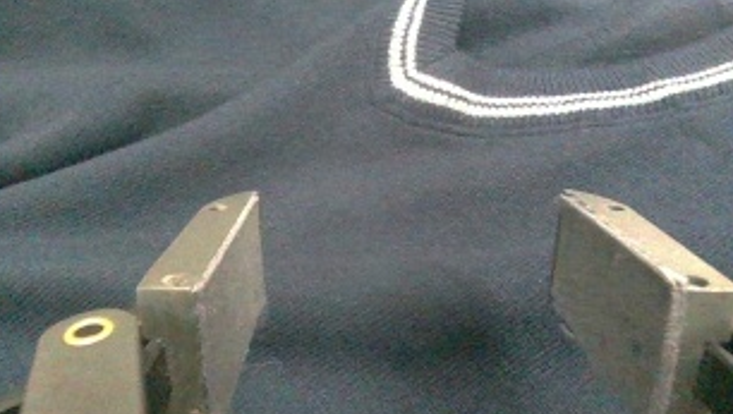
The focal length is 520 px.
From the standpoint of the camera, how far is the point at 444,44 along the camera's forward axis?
20.8 centimetres

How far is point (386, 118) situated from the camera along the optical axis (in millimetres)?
193

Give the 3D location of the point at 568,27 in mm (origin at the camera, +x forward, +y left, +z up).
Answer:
(213, -83, 74)

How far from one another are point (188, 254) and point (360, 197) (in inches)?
3.92

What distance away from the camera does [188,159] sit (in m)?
0.187

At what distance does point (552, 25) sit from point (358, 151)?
0.102m

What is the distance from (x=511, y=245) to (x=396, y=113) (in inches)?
2.57

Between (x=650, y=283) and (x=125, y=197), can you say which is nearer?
(x=650, y=283)

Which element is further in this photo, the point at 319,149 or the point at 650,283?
the point at 319,149

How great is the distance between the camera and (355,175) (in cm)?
18.0

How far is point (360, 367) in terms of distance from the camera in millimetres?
146

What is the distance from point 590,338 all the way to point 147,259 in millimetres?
131

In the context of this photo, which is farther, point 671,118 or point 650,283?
point 671,118

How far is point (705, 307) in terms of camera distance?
0.070 meters

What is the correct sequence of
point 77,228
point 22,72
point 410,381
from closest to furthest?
point 410,381, point 77,228, point 22,72

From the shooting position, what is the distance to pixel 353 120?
19.3cm

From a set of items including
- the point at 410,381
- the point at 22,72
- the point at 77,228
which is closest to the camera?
the point at 410,381

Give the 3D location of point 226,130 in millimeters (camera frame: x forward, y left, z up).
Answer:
(193, 52, 29)

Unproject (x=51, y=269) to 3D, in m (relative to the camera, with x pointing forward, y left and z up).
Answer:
(0.162, 0.099, -0.020)

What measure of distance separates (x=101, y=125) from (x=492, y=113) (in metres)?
0.149

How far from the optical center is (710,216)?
0.164m

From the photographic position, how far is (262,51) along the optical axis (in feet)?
0.711

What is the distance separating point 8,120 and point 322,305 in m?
0.151
